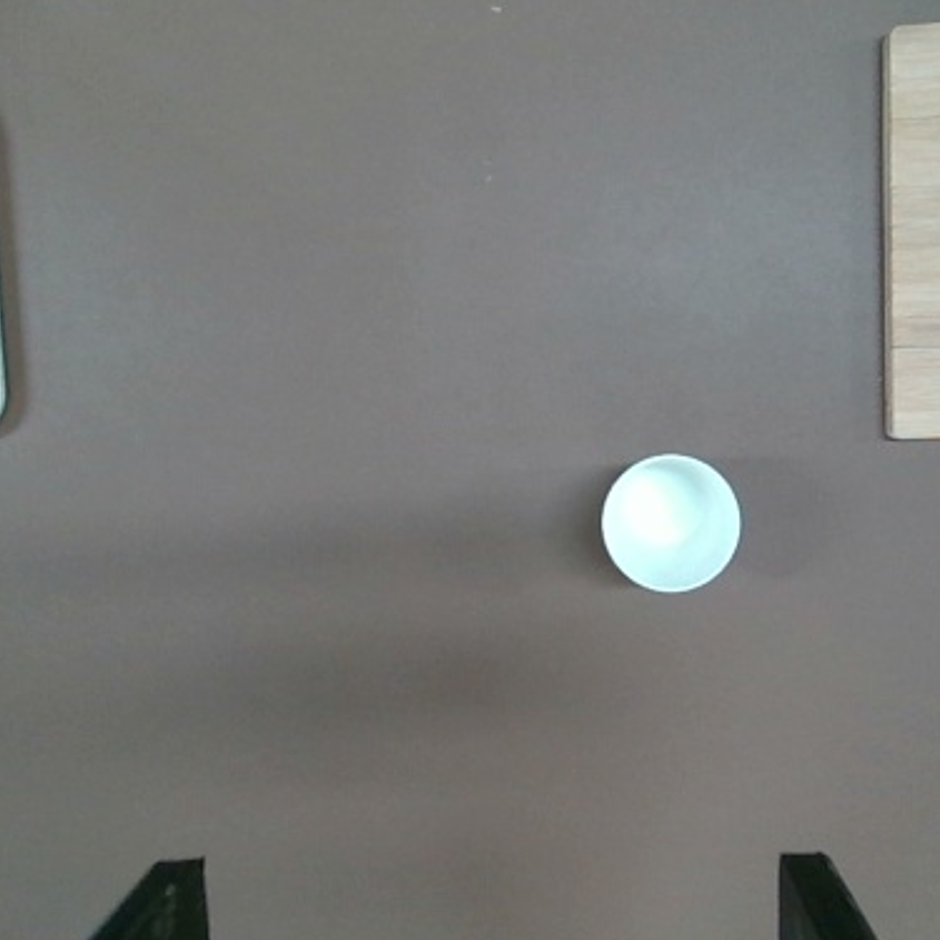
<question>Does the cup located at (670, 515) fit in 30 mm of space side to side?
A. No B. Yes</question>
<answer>A</answer>
